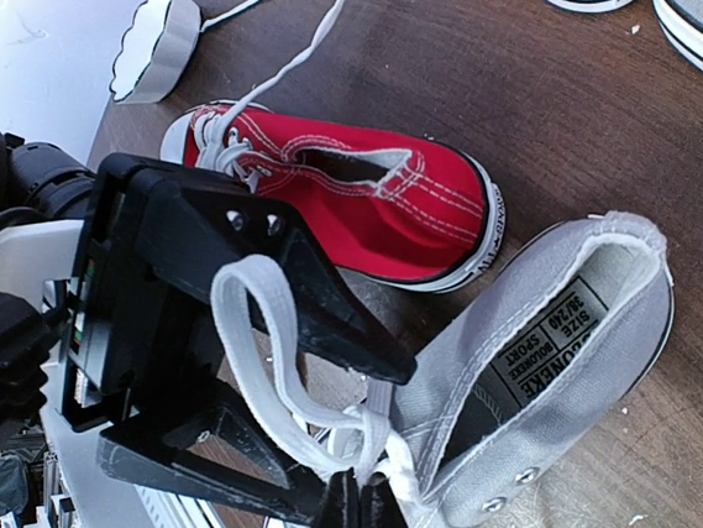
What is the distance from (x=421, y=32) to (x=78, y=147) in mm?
626

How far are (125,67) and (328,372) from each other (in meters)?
0.40

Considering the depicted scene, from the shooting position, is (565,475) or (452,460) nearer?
(452,460)

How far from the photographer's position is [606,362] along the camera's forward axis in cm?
9.6

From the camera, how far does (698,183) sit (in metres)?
0.12

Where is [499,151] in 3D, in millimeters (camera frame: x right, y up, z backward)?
(66, 50, -174)

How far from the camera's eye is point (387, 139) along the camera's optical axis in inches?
5.64

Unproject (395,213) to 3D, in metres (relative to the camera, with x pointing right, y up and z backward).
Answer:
(0.014, 0.016, -0.133)

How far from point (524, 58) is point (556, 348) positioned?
13.3 cm

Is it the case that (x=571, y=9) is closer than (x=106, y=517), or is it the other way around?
(x=571, y=9)

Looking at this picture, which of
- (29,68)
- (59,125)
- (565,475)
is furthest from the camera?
(59,125)

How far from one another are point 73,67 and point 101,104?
82 millimetres

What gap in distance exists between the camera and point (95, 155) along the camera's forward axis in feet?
1.74

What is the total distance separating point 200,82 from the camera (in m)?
0.34

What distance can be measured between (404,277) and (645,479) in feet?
0.43

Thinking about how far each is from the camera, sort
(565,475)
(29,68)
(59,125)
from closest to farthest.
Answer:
(565,475)
(29,68)
(59,125)

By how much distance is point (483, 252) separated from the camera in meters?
0.16

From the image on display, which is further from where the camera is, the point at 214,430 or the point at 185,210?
the point at 214,430

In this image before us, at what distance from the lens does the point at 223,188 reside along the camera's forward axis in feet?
0.42

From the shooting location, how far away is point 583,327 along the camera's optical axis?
105 millimetres

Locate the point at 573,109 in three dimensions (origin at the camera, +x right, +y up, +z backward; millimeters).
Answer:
(95, 66, -153)

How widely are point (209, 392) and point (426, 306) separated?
0.339 ft

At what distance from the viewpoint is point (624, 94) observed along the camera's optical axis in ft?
0.46
